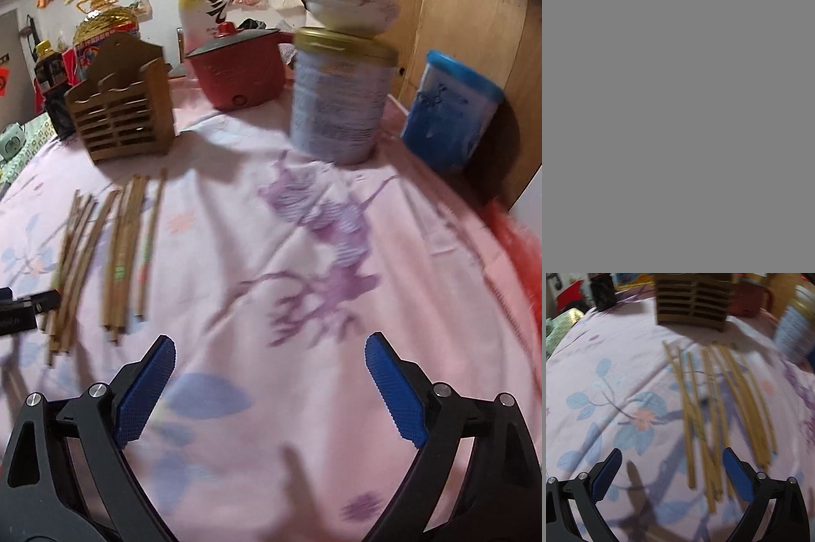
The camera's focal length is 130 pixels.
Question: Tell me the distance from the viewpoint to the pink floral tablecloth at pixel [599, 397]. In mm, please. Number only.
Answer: 141

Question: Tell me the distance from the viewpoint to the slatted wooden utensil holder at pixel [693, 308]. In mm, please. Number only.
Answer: 184

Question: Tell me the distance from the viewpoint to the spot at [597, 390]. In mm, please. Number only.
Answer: 144

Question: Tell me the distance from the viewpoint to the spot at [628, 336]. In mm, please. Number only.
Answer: 195

